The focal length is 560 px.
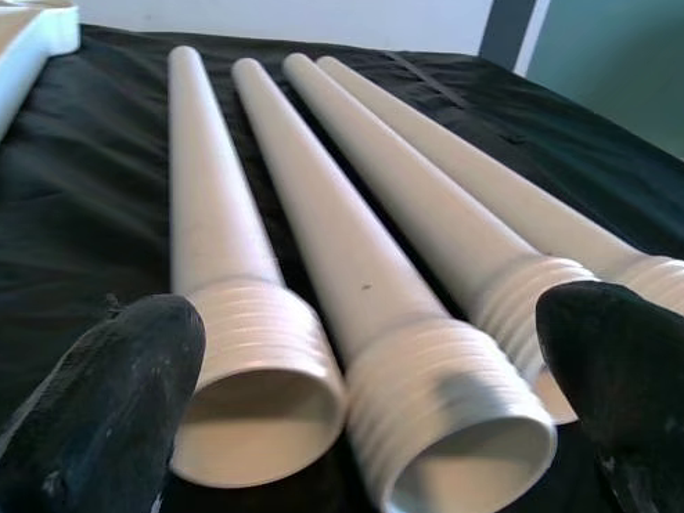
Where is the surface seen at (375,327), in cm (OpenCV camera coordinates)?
(1.0, 2.0, 15.9)

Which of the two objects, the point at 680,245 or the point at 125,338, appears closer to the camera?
the point at 125,338

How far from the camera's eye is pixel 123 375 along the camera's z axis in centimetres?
6.9

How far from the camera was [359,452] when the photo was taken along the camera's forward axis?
0.13m

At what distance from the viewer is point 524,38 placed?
802 millimetres

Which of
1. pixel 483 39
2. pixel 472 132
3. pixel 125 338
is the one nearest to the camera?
pixel 125 338

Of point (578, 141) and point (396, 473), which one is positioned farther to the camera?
point (578, 141)

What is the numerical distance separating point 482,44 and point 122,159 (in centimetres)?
62.2

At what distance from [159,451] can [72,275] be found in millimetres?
152

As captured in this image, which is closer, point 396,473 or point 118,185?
point 396,473

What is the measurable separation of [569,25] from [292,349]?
83.2 centimetres

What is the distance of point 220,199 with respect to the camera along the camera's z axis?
0.713ft

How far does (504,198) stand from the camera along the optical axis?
0.27 metres

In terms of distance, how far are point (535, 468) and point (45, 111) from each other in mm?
342

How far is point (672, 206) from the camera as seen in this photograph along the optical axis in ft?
1.14

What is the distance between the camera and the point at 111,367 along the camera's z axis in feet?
0.23

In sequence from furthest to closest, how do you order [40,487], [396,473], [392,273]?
[392,273], [396,473], [40,487]

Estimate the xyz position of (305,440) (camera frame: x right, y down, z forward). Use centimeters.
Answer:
(-1.0, 4.8, 14.5)

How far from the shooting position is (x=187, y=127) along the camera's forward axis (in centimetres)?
28.9

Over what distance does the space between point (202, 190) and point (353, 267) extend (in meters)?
0.08

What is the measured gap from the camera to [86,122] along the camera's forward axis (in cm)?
33.6

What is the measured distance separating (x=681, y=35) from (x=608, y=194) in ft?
2.24

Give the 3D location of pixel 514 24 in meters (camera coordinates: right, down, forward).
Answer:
(0.242, -0.327, 0.790)
